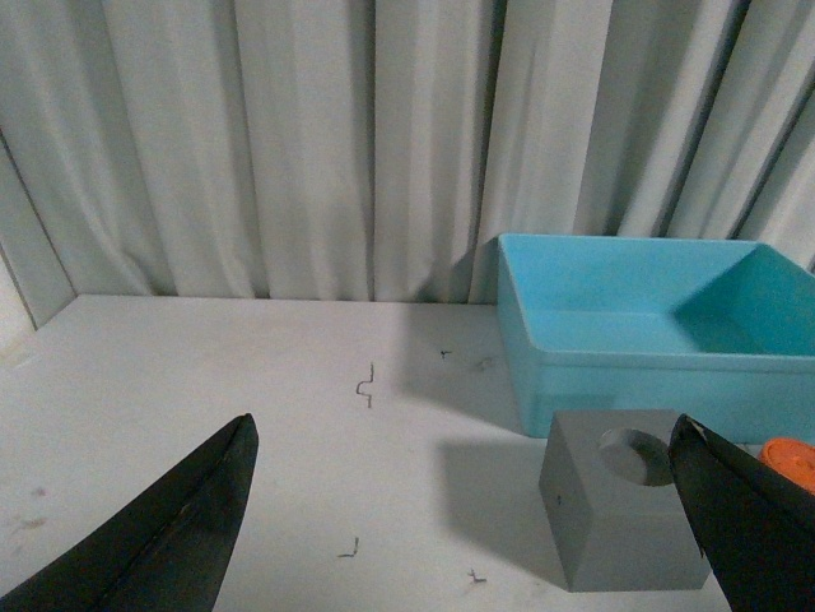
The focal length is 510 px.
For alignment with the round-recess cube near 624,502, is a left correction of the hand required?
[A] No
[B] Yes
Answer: A
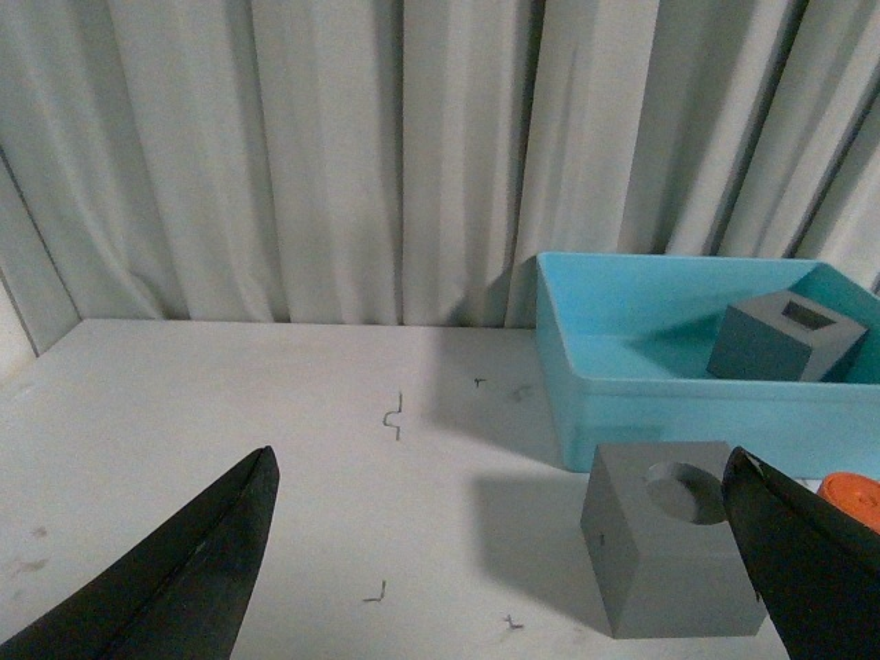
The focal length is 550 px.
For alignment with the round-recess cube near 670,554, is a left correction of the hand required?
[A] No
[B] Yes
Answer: A
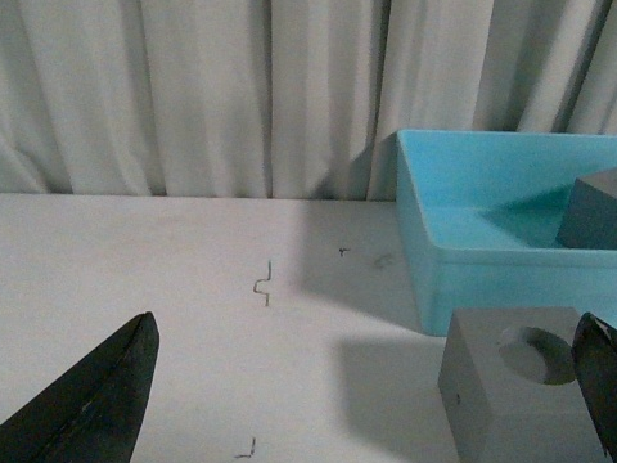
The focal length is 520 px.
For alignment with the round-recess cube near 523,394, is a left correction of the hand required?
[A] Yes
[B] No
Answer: B
